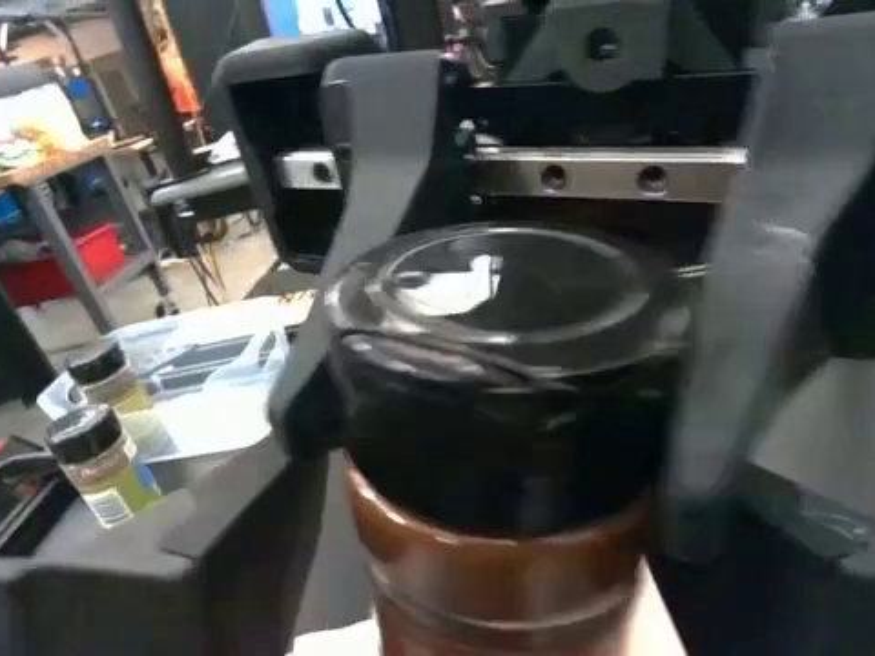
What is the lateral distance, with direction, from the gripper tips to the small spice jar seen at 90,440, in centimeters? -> Left: 23.1 cm.
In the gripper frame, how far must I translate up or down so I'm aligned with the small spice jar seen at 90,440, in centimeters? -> Down: 14.4 cm.
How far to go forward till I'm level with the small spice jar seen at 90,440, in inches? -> 9.6 in.
